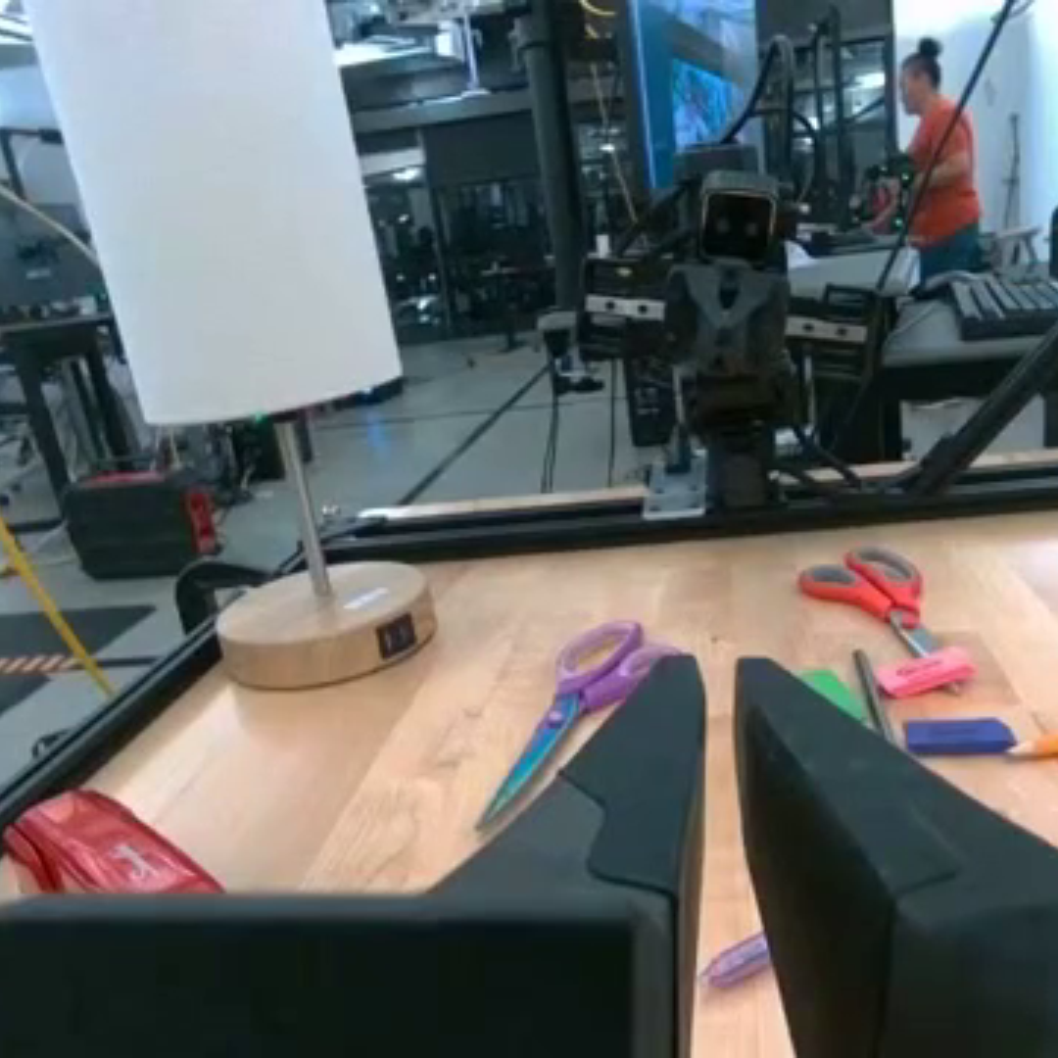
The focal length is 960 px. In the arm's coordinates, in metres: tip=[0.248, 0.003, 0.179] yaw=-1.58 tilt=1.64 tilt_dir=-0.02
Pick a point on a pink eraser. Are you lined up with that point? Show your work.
Pink eraser: at (924, 674)
Going straight down, the gripper lands: below the image
Gap right in the image ≈ 0.120 m
Gap up in the image ≈ 0.354 m
Image right, in the arm's axes = (cos(yaw), sin(yaw)) = (cos(-1.58), sin(-1.58)) = (-0.009, -1.000)
Image up, in the arm's axes = (-sin(yaw), cos(yaw)) = (1.000, -0.009)
Move = gap right × image right + gap up × image up = 0.120 × (-0.009, -1.000) + 0.354 × (1.000, -0.009) = (0.353, -0.123) m
Target = tip + move = (0.248, 0.003) + (0.353, -0.123) = (0.601, -0.120) m
Length of the move = √(0.353² + (-0.123)²) = 0.374 m
Lined up (within 0.02 m)? 0.374 ≥ 0.02, so no
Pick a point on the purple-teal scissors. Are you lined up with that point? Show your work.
Purple-teal scissors: at (603, 665)
Going straight down, the gripper lands: below the image
Gap right in the image ≈ -0.048 m
Gap up in the image ≈ 0.405 m
Image right, in the arm's axes = (cos(yaw), sin(yaw)) = (cos(-1.58), sin(-1.58)) = (-0.009, -1.000)
Image up, in the arm's axes = (-sin(yaw), cos(yaw)) = (1.000, -0.009)
Move = gap right × image right + gap up × image up = -0.048 × (-0.009, -1.000) + 0.405 × (1.000, -0.009) = (0.405, 0.044) m
Target = tip + move = (0.248, 0.003) + (0.405, 0.044) = (0.653, 0.047) m
Length of the move = √(0.405² + 0.044²) = 0.407 m
Lined up (within 0.02 m)? 0.407 ≥ 0.02, so no
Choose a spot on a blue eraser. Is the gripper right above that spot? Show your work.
Blue eraser: at (936, 736)
Going straight down, the gripper lands: below the image
Gap right in the image ≈ 0.108 m
Gap up in the image ≈ 0.297 m
Image right, in the arm's axes = (cos(yaw), sin(yaw)) = (cos(-1.58), sin(-1.58)) = (-0.009, -1.000)
Image up, in the arm's axes = (-sin(yaw), cos(yaw)) = (1.000, -0.009)
Move = gap right × image right + gap up × image up = 0.108 × (-0.009, -1.000) + 0.297 × (1.000, -0.009) = (0.296, -0.111) m
Target = tip + move = (0.248, 0.003) + (0.296, -0.111) = (0.544, -0.108) m
Length of the move = √(0.296² + (-0.111)²) = 0.316 m
Lined up (within 0.02 m)? 0.316 ≥ 0.02, so no
